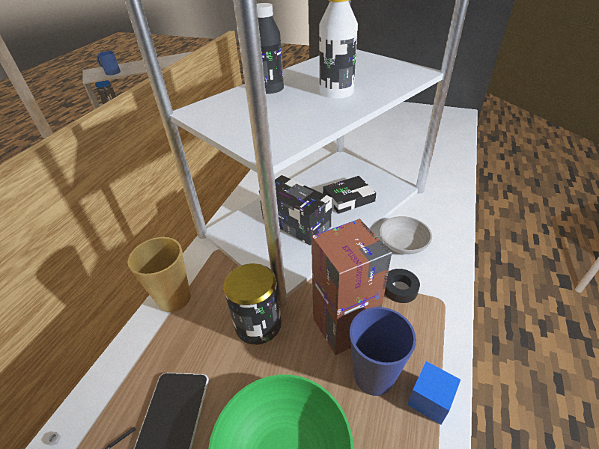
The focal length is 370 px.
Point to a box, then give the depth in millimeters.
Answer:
(301, 209), 661 millimeters

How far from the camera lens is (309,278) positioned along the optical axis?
648 mm

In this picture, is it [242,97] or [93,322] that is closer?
[242,97]

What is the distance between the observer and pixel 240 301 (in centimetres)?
48.9

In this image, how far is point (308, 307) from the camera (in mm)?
608

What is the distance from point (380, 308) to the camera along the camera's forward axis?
1.545 feet

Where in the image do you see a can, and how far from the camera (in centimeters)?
[253,303], 48.8 centimeters

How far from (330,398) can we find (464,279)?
33.5 cm

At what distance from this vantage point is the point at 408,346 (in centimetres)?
45.4

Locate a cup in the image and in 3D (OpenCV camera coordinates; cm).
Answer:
(166, 280), at (-20.0, 8.5, 55.1)

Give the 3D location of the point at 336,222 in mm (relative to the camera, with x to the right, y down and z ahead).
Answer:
(75, -4, 744)

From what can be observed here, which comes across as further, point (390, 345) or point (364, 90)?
point (364, 90)

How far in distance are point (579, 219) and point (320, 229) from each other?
209.1 centimetres

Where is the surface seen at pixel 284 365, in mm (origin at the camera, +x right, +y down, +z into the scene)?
(-22, 206, 534)

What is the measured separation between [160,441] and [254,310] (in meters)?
0.195

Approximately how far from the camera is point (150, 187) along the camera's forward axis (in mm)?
1009

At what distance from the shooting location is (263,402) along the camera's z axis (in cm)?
47.5

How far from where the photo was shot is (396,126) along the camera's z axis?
1058 mm

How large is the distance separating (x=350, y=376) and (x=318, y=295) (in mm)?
123

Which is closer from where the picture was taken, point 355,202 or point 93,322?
point 355,202
